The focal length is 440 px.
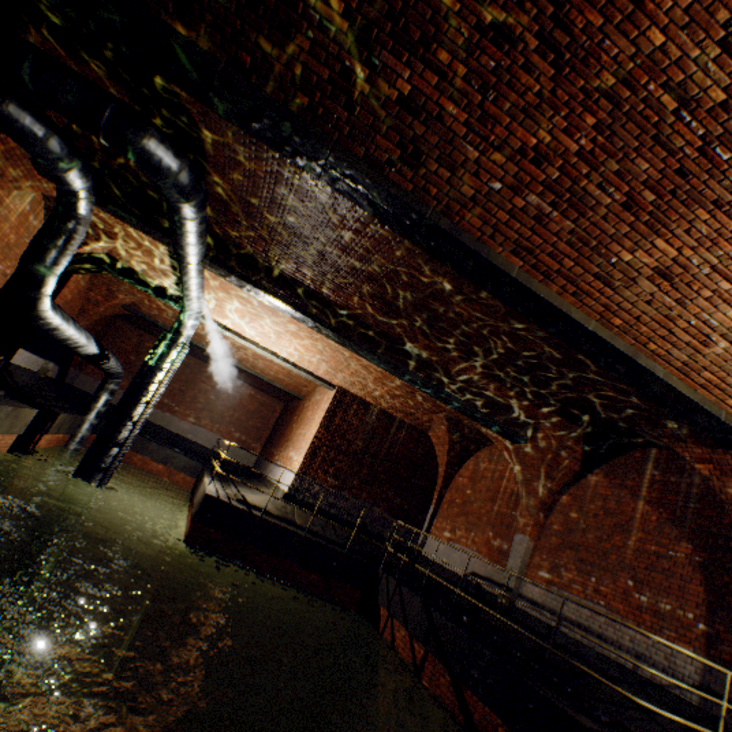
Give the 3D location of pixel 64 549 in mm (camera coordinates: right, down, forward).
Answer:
(-7783, 4754, 11234)

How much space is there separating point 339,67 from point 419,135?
37.0 inches

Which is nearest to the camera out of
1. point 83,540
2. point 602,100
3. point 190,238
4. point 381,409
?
point 602,100

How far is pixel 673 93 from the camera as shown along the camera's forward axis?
321 cm

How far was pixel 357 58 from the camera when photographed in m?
3.84

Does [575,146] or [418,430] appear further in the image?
[418,430]

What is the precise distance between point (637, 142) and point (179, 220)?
626 centimetres

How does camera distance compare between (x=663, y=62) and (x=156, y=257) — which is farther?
(x=156, y=257)

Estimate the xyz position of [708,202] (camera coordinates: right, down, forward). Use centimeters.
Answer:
(299, -142, 384)

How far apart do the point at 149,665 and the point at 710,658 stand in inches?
424

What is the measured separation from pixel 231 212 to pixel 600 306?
5.98 m

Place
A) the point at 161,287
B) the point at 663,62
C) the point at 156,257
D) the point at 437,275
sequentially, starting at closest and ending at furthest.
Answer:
1. the point at 663,62
2. the point at 437,275
3. the point at 156,257
4. the point at 161,287

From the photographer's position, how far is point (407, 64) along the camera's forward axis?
375cm

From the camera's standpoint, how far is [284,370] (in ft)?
57.8

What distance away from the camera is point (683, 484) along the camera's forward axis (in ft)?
27.1

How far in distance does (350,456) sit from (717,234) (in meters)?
11.8

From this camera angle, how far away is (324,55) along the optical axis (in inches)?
154

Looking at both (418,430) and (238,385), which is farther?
(238,385)

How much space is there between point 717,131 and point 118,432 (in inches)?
527

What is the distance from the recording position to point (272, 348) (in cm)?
1396

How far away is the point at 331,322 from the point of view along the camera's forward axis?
9.53 meters

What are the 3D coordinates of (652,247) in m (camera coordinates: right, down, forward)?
(2.88, -1.19, 4.42)

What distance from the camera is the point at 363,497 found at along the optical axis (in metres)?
14.3
